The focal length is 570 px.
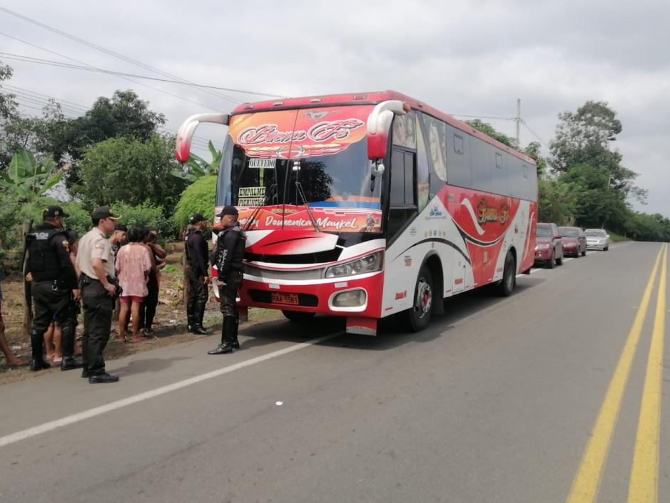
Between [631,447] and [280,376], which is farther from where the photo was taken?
[280,376]

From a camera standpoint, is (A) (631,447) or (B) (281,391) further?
(B) (281,391)

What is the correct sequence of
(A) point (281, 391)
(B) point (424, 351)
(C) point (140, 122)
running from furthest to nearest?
(C) point (140, 122), (B) point (424, 351), (A) point (281, 391)

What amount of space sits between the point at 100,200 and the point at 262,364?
20203 mm

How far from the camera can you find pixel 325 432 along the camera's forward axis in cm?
445

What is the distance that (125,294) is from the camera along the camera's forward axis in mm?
7811

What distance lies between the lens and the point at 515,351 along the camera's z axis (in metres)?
7.46

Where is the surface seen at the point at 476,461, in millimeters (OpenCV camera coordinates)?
(979, 1461, 3998)

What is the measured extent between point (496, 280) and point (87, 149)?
21.0 metres

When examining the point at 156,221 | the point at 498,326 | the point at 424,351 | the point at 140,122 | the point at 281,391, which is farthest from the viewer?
the point at 140,122

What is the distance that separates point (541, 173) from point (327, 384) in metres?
45.7

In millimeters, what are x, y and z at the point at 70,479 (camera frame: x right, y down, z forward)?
(-1693, 1458, 3556)

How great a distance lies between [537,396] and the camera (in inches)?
219

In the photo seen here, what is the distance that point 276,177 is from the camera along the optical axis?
7417 millimetres

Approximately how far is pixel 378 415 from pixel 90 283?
3245 mm

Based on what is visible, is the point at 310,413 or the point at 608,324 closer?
the point at 310,413

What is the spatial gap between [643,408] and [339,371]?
292 cm

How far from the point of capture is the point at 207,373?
6.12 metres

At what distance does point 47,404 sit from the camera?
16.6 feet

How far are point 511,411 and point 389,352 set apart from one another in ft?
7.64

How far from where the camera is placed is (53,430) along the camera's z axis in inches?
173

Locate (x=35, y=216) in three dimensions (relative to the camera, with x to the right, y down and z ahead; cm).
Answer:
(-771, -89, 1426)

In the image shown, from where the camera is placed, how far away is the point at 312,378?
19.6 ft
